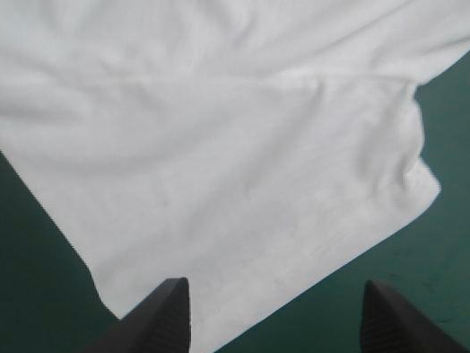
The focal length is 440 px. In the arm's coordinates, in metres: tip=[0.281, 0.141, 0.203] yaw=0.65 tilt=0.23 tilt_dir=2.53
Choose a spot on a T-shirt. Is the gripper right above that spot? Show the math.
T-shirt: at (235, 135)
Spot straight below the gripper: (288, 223)
Error right in the image ≈ -0.029 m
Error up in the image ≈ 0.047 m
Image right, in the arm's axes = (cos(yaw), sin(yaw)) = (cos(0.65), sin(0.65)) = (0.796, 0.605)
Image up, in the arm's axes = (-sin(yaw), cos(yaw)) = (-0.605, 0.796)
Move = error right * image right + error up * image up = -0.029 * (0.796, 0.605) + 0.047 * (-0.605, 0.796) = (-0.052, 0.020) m
New position = tip + move = (0.281, 0.141) + (-0.052, 0.020) = (0.229, 0.161) m
Length of the move = sqrt((-0.052)^2 + 0.020^2) = 0.056 m
Lined up (within 0.02 m)? 0.056 >= 0.02, so no
